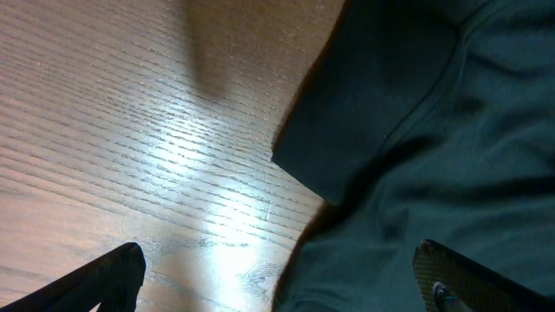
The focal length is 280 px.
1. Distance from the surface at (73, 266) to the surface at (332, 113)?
About 206 mm.
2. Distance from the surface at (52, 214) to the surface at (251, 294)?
About 152 mm.
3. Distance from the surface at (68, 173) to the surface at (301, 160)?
About 142 mm.
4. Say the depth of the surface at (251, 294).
About 229 mm.
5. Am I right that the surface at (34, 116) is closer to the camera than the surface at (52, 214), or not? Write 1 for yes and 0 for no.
1
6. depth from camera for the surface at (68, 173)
About 167 mm.
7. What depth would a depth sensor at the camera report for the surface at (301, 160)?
About 183 mm.
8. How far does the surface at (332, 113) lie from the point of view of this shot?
About 172 mm.
